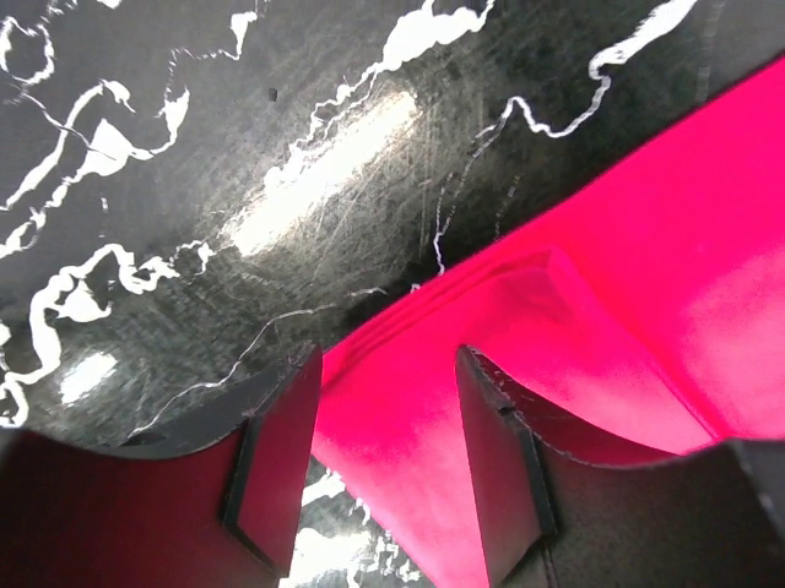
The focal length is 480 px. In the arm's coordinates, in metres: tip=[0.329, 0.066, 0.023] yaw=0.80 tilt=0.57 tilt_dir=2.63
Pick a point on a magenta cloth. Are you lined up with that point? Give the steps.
Magenta cloth: pixel (633, 305)
Going straight down, the gripper lands at: (392, 349)
Error right in the image ≈ 0.072 m
Error up in the image ≈ 0.021 m
Image right, in the arm's axes = (cos(yaw), sin(yaw)) = (cos(0.80), sin(0.80)) = (0.697, 0.717)
Image up, in the arm's axes = (-sin(yaw), cos(yaw)) = (-0.717, 0.697)
Move = error right · image right + error up · image up = 0.072 · (0.697, 0.717) + 0.021 · (-0.717, 0.697) = (0.035, 0.066) m
Target = tip + move = (0.329, 0.066) + (0.035, 0.066) = (0.364, 0.132) m
Length of the move = √(0.035² + 0.066²) = 0.075 m
Lined up (within 0.02 m)? 0.075 ≥ 0.02, so no
